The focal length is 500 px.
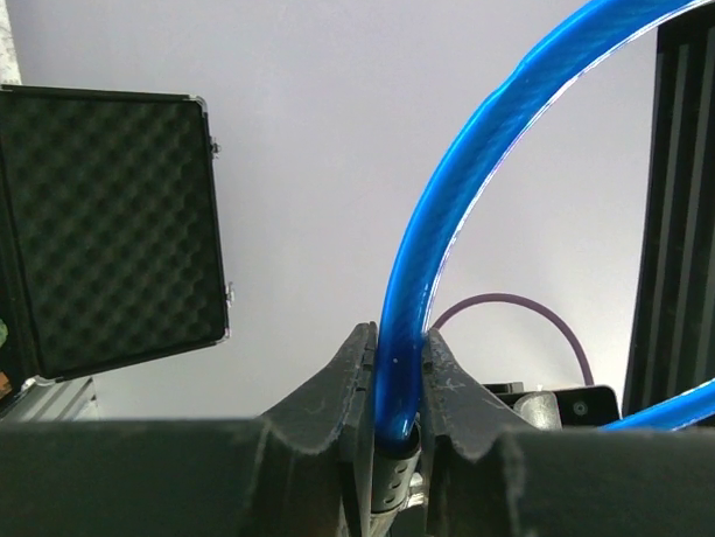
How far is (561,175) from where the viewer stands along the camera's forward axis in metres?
0.827

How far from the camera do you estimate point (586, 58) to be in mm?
96

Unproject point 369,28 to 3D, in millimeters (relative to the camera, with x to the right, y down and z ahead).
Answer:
(19, -353, 738)

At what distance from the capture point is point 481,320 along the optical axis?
873mm

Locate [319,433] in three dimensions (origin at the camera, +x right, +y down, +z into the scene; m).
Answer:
(-0.005, 0.023, 0.070)

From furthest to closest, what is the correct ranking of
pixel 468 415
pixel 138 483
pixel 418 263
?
1. pixel 418 263
2. pixel 468 415
3. pixel 138 483

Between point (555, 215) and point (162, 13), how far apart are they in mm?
673

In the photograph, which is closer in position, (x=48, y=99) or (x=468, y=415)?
(x=468, y=415)

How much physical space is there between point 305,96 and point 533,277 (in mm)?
487

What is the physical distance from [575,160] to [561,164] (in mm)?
27

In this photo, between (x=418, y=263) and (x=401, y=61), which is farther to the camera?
(x=401, y=61)

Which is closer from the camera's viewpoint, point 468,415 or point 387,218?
point 468,415

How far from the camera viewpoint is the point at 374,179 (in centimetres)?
79.2

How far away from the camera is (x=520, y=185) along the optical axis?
82.2cm

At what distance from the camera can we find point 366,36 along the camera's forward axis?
74.1 centimetres

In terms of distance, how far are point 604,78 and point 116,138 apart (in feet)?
2.398

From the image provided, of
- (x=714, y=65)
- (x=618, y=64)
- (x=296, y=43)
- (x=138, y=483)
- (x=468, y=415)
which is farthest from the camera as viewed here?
(x=714, y=65)

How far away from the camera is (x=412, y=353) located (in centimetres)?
12.2

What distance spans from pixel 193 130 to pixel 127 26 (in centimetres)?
22.6

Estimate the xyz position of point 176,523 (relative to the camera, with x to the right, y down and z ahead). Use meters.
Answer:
(-0.011, 0.015, 0.031)

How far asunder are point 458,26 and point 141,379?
0.737m

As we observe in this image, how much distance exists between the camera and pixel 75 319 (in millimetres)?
574

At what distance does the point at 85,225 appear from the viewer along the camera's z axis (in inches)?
22.34
